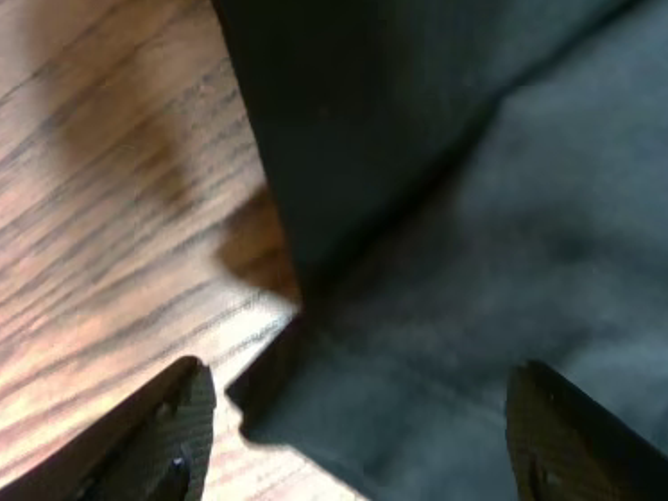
Query: Lining up with the cloth @ (584, 56) — what's the left/right and up/down move for the gripper? Roughly is fine.
Result: Right by 0.04 m / up by 0.05 m
Query: how far ahead along the gripper direction is the cloth @ (584, 56)
Roughly is fine.
Result: Around 0.04 m
